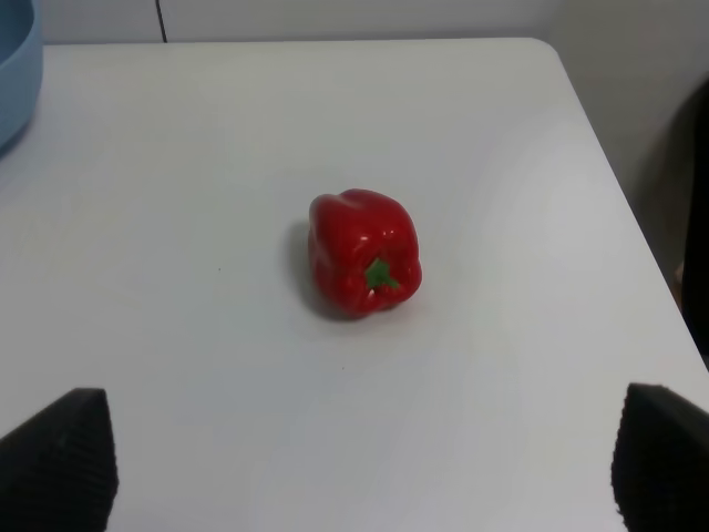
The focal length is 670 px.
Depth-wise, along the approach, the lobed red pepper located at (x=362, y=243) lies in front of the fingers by 11.4 inches.
